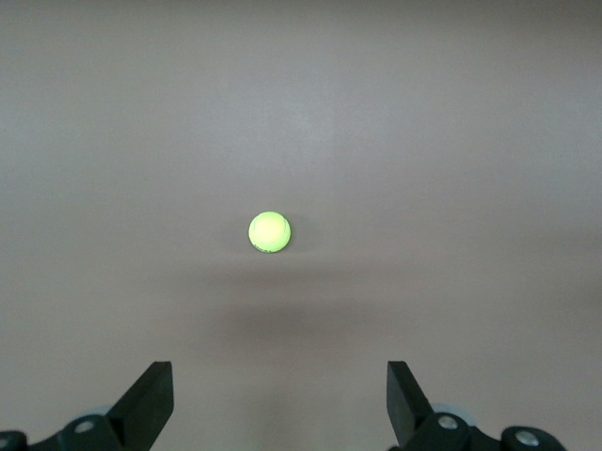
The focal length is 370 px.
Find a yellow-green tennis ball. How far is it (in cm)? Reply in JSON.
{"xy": [268, 229], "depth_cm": 57.4}
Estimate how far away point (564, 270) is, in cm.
63.6
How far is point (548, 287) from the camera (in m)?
0.64
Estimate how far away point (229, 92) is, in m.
0.59
